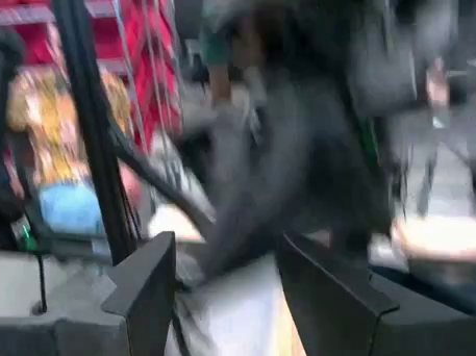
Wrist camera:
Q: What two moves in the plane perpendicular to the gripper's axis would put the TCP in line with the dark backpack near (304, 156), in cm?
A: 3.0 centimetres to the right; 2.2 centimetres up.
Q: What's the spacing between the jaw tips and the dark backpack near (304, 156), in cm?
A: 4.7 centimetres.
